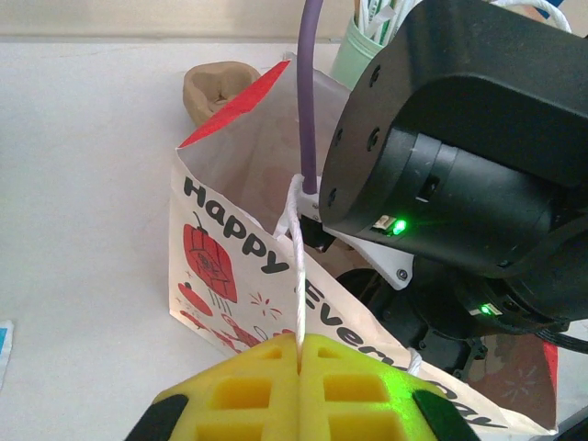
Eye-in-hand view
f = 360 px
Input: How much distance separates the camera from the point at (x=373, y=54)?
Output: 0.470 m
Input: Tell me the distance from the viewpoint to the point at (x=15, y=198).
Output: 0.400 m
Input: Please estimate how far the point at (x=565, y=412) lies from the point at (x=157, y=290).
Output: 0.506 m
